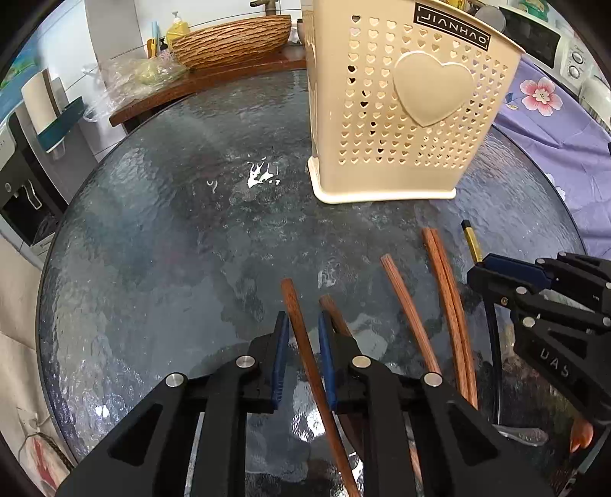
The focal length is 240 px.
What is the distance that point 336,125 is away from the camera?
4.66 inches

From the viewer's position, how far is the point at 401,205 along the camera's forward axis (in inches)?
6.93

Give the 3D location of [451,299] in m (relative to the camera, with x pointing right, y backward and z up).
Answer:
(0.093, -0.127, -0.027)

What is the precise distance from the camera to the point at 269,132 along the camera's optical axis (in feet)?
0.783

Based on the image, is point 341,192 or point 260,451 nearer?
point 260,451

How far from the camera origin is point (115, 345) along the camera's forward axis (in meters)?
0.120

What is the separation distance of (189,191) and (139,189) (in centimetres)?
7.6

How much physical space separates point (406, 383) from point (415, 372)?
0.059 metres

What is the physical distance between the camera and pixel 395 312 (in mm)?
133

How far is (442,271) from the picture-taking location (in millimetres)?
137

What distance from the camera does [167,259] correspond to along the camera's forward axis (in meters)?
0.156

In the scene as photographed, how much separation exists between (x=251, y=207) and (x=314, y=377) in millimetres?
131

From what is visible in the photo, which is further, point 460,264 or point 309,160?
point 309,160

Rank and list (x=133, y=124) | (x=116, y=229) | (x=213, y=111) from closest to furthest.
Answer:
(x=116, y=229) < (x=213, y=111) < (x=133, y=124)

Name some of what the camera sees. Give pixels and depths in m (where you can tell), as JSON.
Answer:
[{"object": "woven bowl", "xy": [229, 38]}, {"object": "round glass table", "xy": [191, 237]}, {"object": "water dispenser", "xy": [23, 168]}, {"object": "cream utensil holder", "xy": [405, 107], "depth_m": 0.106}]

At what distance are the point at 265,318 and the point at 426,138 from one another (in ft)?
0.512

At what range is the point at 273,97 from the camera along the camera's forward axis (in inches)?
11.92

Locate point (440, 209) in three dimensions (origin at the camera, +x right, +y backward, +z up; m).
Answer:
(0.117, -0.175, 0.041)
